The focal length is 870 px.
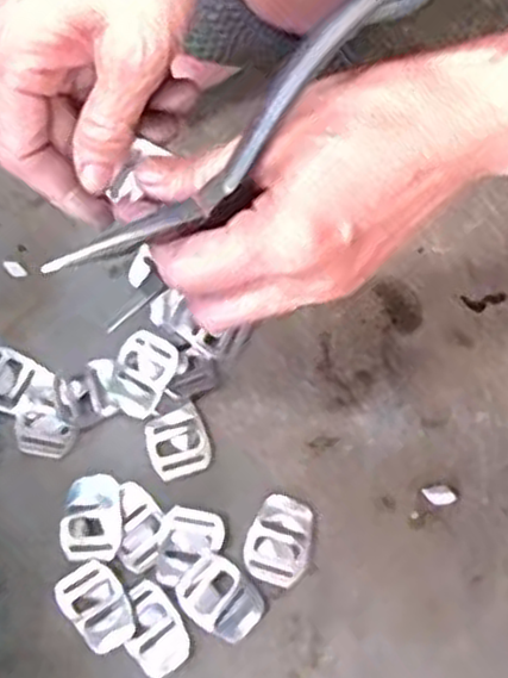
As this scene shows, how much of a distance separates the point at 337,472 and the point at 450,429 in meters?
0.060

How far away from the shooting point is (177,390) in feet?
1.396

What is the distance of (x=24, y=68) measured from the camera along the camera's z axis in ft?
0.896

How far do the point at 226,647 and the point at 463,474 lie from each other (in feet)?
0.457

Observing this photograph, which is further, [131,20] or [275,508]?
[275,508]

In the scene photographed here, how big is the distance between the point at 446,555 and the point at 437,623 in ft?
0.102

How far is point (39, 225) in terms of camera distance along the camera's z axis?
452 mm

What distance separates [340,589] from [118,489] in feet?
0.380

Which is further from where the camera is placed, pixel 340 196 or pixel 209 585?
pixel 209 585

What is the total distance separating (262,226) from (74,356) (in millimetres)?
193

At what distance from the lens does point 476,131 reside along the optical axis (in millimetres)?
271

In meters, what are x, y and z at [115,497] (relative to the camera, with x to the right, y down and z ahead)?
(-0.066, 0.075, 0.420)

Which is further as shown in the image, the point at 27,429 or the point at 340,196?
the point at 27,429

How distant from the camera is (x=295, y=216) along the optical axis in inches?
10.49

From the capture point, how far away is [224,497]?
16.73 inches

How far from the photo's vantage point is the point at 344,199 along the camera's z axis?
0.877 feet

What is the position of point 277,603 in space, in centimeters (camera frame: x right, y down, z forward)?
(1.1, 12.4, 41.9)

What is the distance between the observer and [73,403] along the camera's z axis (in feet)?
1.394

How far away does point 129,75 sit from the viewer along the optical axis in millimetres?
275

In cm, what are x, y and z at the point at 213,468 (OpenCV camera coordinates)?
(-2.0, 6.3, 42.7)

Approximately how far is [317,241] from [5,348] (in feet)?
0.725
